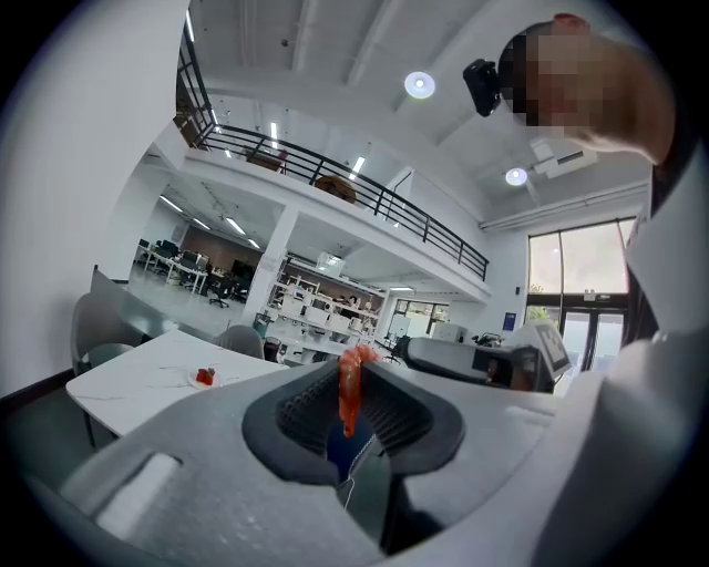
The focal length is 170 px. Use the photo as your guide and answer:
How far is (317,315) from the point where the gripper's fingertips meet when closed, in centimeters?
261.2

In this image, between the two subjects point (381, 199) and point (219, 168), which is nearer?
point (219, 168)

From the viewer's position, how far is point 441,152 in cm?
377.8

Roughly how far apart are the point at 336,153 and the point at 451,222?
182.26 inches

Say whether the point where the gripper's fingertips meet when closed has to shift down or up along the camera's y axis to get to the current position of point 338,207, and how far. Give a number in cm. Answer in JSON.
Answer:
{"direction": "up", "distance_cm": 126.6}

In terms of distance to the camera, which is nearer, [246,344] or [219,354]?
[219,354]

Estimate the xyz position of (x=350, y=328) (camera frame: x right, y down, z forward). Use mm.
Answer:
(-20, 909, 3127)

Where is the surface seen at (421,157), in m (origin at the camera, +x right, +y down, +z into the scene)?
(1.844, -3.264, 3.634)

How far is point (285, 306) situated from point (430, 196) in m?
4.38

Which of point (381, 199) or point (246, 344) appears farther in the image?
point (381, 199)

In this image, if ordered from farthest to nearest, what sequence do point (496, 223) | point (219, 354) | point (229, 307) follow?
point (229, 307)
point (496, 223)
point (219, 354)

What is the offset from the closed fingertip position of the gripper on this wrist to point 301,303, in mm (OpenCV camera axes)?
(-793, 309, 2449)

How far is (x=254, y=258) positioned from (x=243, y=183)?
5.07 m

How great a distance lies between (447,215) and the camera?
409.9 centimetres

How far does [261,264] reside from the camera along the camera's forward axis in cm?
229.0

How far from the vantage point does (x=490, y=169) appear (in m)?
3.50

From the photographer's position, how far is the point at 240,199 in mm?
3128

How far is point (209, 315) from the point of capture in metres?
3.65

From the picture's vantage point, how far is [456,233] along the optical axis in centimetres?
417.6

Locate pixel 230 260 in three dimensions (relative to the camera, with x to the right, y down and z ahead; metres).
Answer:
(-5.165, -0.870, 6.230)

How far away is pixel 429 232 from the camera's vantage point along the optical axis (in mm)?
3581

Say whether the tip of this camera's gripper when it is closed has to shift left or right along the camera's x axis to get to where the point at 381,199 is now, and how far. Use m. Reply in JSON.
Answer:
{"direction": "right", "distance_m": 0.656}

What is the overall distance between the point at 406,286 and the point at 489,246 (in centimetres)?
314.8

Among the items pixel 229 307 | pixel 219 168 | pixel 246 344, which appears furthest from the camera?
pixel 229 307

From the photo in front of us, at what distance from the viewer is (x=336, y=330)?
2.73m

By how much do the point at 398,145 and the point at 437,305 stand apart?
5454mm

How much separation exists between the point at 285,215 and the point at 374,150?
426.5cm
